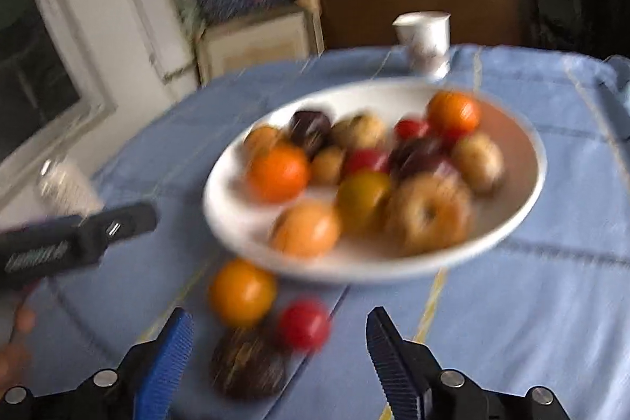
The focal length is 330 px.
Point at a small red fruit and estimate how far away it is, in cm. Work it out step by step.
Pixel: (303, 323)
Edges: (297, 351), (310, 299)
Apparent size = √((310 − 297)² + (351 − 299)²) = 54 px
True size ≈ 2.7 cm
Depth = focal length × true size ÷ apparent size = 330 × 2.7 ÷ 54 = 16.5 cm
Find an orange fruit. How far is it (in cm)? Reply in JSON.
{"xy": [243, 293], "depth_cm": 17.2}
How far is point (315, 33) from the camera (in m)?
1.154
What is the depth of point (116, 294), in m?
0.250
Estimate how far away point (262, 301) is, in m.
0.176
